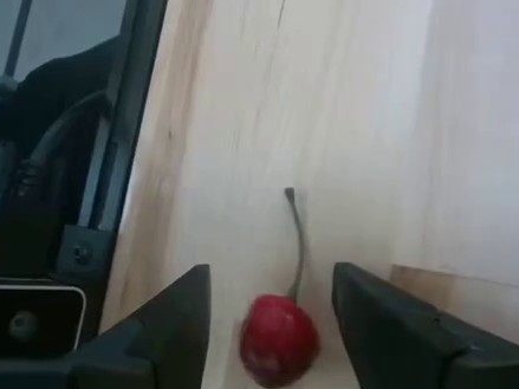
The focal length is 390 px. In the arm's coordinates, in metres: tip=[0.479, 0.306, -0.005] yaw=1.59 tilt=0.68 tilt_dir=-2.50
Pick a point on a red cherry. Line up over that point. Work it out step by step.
Red cherry: at (279, 347)
Going straight down, the gripper lands at: (274, 277)
Error right in the image ≈ 0.006 m
Error up in the image ≈ -0.017 m
Image right, in the arm's axes = (cos(yaw), sin(yaw)) = (cos(1.59), sin(1.59)) = (-0.019, 1.000)
Image up, in the arm's axes = (-sin(yaw), cos(yaw)) = (-1.000, -0.019)
Move = error right × image right + error up × image up = 0.006 × (-0.019, 1.000) + (-0.017) × (-1.000, -0.019) = (0.017, 0.006) m
Target = tip + move = (0.479, 0.306) + (0.017, 0.006) = (0.496, 0.312) m
Length of the move = √(0.017² + 0.006²) = 0.018 m
Already lined up (within 0.02 m)? 0.018 < 0.02, so yes
